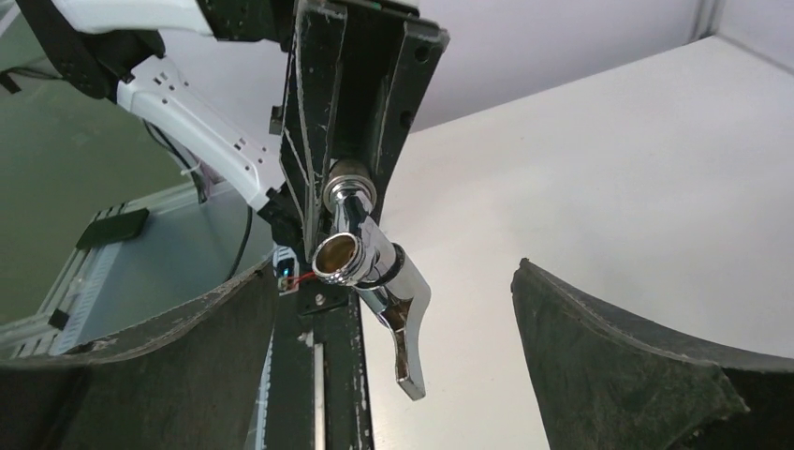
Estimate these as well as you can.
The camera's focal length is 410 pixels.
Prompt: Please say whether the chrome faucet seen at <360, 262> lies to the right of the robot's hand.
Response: no

